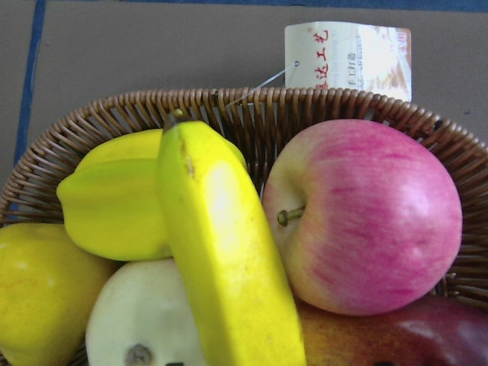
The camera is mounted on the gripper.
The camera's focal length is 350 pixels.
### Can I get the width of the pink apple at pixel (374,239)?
7.1 cm.

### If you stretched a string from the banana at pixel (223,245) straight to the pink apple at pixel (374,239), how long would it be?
5.2 cm.

